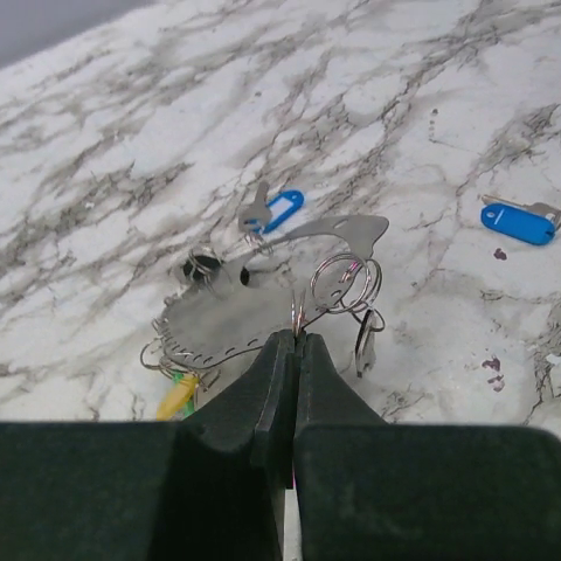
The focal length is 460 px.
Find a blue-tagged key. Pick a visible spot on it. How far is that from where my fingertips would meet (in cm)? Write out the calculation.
Where the fingertips would meet: at (298, 344), depth: about 14.9 cm
Blue-tagged key: at (534, 222), depth: about 30.4 cm
Forward = object depth - fingertip depth = 30.4 - 14.9 = 15.5 cm
Right of the fingertips: about 15.0 cm
Down from the fingertips: about -6.1 cm
Distance = sqrt(forward^2 + right^2 + down^2) = sqrt(15.5^2 + 15.0^2 + (-6.1)^2) = 22.4 cm
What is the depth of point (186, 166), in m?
0.389
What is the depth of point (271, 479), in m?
0.078
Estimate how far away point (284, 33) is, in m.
0.498
